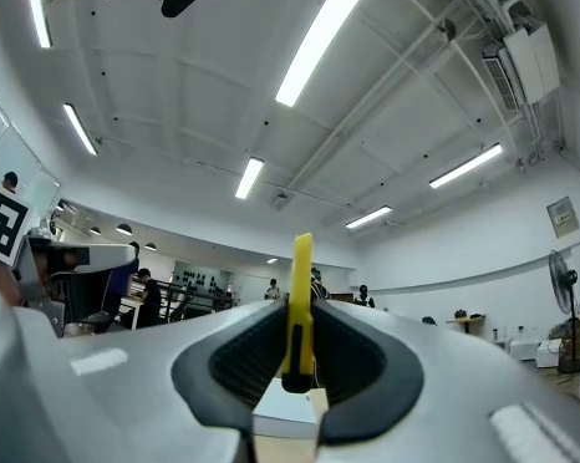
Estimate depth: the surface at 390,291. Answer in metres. 4.643 metres, roughly.
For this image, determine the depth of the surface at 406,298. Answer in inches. The surface at 406,298 sits about 164.0 inches away.
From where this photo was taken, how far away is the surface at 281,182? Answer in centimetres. 414.0 centimetres or so.
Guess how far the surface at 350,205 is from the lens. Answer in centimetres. 447.0 centimetres, roughly.
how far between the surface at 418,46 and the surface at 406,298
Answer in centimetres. Approximately 497.2 centimetres.
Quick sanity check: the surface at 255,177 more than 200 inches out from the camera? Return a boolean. False
